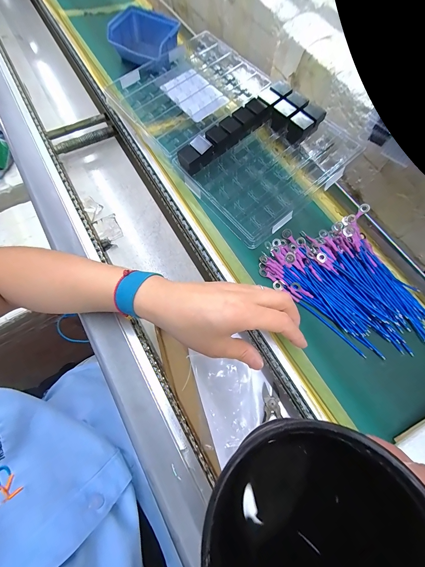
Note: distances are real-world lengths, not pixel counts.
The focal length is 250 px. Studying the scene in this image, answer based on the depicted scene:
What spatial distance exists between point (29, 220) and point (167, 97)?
501mm

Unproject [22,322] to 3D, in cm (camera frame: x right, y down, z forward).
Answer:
(-42.5, 8.8, 55.7)

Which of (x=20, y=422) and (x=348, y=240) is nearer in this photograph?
(x=20, y=422)

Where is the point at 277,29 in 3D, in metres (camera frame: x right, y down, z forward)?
(0.116, -0.454, 0.445)

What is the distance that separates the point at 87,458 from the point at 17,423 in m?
0.068

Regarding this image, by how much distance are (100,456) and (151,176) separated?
0.367 m

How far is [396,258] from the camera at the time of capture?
1.046 ft

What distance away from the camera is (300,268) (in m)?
0.314

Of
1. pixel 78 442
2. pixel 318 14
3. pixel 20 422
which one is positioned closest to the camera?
pixel 20 422

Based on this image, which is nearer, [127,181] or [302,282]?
[302,282]

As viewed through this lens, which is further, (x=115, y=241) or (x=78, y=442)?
(x=115, y=241)

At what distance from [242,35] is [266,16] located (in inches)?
3.85

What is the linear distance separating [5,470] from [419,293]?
1.461ft

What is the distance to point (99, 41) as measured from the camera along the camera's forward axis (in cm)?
57.8

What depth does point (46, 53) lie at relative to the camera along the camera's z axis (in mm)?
917

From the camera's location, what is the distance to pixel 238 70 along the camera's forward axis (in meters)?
0.410

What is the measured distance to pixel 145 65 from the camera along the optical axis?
409 mm

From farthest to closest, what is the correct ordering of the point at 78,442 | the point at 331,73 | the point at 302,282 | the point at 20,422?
1. the point at 331,73
2. the point at 302,282
3. the point at 78,442
4. the point at 20,422

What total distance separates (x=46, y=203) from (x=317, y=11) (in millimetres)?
551

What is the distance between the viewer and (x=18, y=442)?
19.5cm

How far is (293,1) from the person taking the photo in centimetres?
44.7

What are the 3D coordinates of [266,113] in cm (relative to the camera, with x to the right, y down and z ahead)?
(7.8, -24.5, 35.9)

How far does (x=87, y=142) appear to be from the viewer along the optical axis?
515mm
